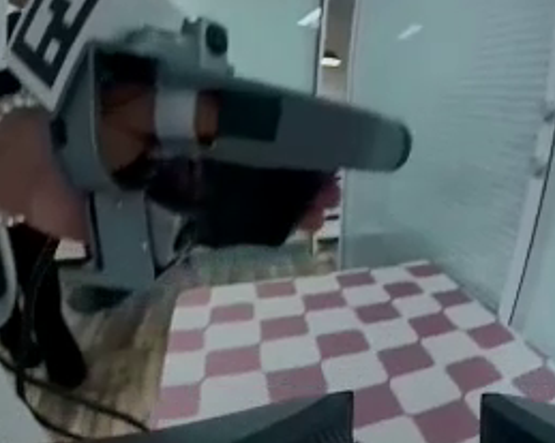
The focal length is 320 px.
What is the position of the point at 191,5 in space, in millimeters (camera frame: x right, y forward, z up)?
(-817, 2586, 1722)

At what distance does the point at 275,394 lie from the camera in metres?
0.438

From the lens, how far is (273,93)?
0.160 meters

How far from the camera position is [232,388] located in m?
0.461

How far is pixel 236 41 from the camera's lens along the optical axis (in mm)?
2676

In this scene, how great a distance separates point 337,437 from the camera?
0.082m

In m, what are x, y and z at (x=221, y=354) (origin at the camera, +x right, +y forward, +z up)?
(-0.099, 0.533, -0.210)

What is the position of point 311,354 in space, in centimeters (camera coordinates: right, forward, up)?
(4.4, 50.3, -21.0)

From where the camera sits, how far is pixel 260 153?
6.72 inches

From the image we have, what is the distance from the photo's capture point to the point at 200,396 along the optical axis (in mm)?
454

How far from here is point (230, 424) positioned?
2.91 inches

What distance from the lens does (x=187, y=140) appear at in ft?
0.569
